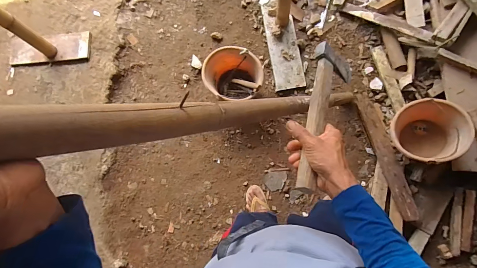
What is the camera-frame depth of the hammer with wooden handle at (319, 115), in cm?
52.1
